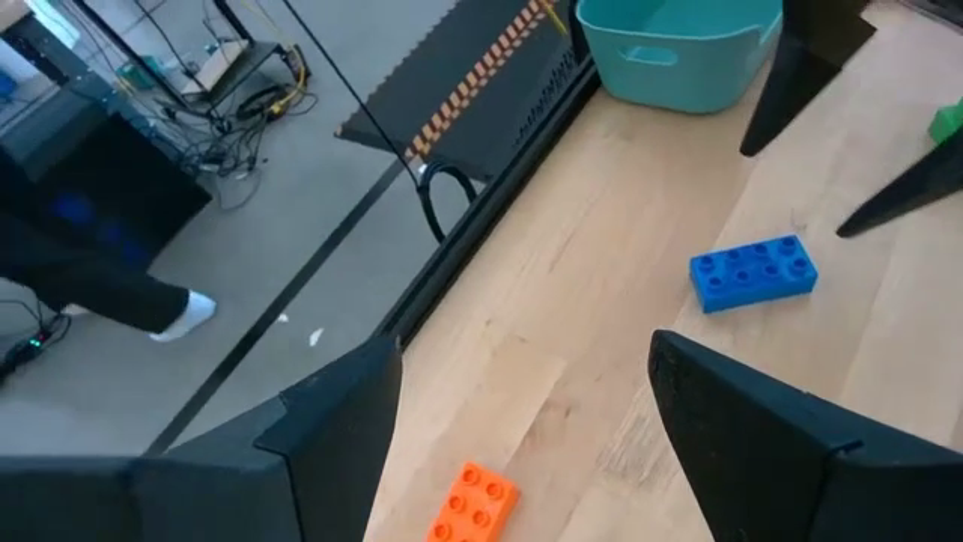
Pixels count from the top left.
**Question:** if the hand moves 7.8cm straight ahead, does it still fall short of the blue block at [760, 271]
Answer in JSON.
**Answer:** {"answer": true}

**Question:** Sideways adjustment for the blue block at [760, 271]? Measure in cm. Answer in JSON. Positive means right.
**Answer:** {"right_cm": 15.3}

